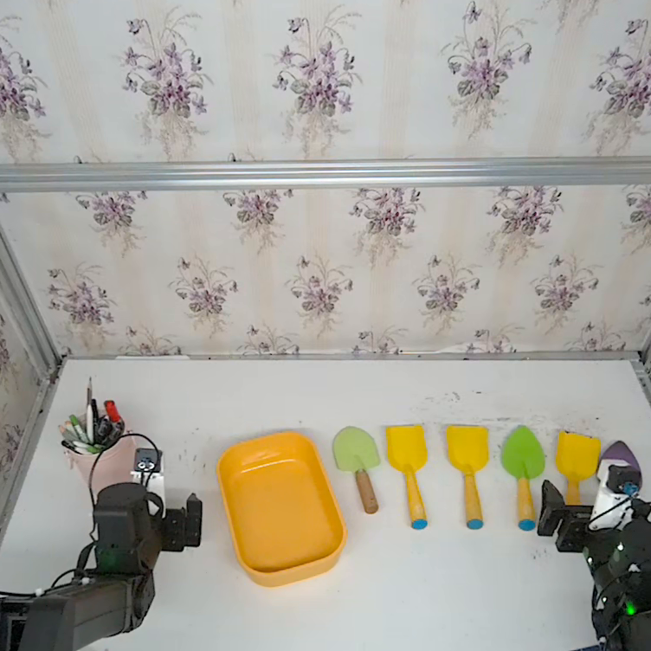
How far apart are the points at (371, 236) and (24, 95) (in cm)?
55.7
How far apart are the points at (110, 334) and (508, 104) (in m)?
0.808
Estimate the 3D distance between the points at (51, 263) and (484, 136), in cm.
74.5
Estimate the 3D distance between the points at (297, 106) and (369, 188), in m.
0.174
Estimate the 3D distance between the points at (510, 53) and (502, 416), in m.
0.571
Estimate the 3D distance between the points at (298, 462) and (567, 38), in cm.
72.6
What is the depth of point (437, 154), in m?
0.980
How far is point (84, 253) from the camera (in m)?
1.083
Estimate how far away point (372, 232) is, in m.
1.076
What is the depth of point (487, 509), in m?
1.010
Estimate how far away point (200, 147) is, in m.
0.960
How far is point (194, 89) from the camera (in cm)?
89.6
